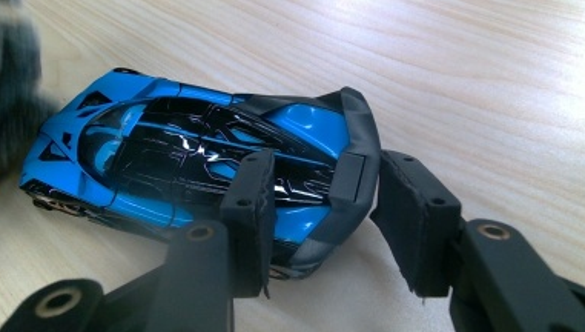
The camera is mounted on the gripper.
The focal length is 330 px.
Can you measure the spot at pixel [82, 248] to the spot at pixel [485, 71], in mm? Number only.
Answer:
202
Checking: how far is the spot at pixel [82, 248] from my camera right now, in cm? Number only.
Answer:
13.9
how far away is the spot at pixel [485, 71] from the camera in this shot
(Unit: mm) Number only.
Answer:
164
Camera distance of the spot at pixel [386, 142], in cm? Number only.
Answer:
14.9
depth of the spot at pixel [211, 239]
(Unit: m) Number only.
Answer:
0.067
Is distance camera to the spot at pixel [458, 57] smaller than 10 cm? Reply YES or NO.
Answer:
NO.
